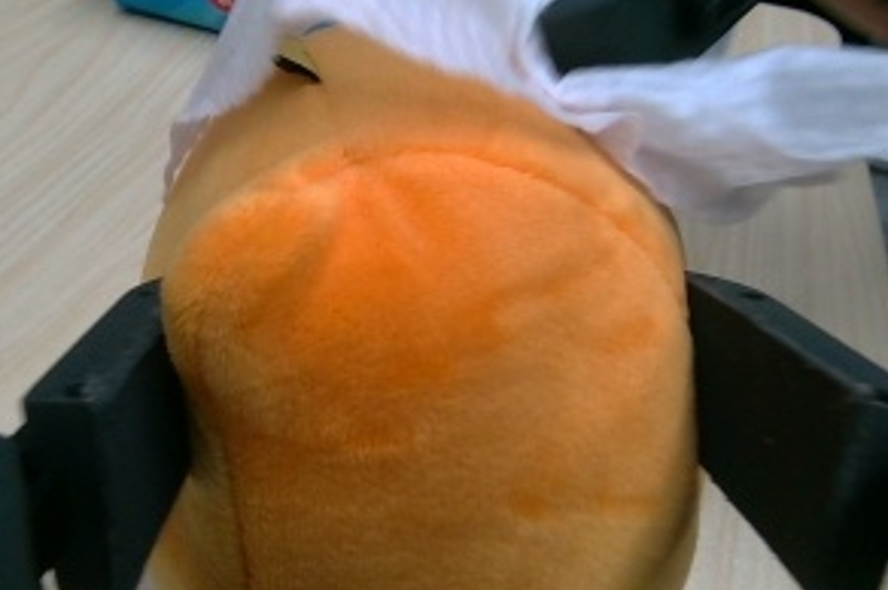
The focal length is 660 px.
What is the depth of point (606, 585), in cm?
7.3
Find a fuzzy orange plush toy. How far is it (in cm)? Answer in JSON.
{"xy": [418, 263], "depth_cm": 6.7}
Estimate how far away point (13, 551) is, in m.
0.050
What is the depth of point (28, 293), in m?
0.213
